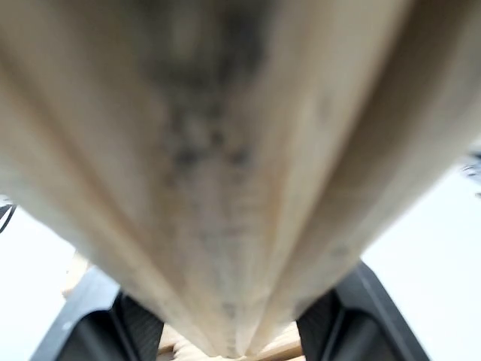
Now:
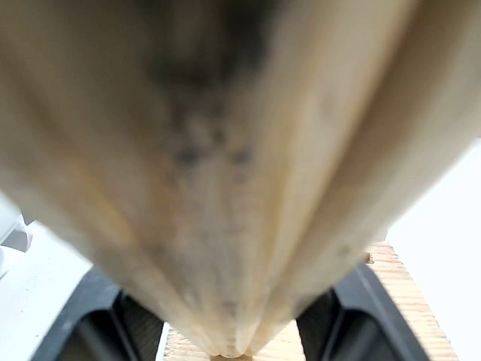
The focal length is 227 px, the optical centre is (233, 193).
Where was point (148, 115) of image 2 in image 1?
moved
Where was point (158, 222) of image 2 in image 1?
moved
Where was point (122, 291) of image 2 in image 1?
on the gripper
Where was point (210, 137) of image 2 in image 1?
moved
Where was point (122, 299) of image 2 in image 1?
on the gripper
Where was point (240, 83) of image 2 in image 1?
moved
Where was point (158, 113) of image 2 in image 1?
moved
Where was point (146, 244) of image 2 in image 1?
moved
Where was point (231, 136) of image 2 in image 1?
moved
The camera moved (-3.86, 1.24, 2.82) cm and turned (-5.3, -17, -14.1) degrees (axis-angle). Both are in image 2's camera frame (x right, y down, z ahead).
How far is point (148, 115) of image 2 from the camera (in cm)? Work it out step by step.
In image 1: it moved, so can't triangulate
Estimated depth ≈ 3.5 cm
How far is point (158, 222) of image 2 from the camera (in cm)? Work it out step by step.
In image 1: it moved, so can't triangulate
Estimated depth ≈ 4.7 cm
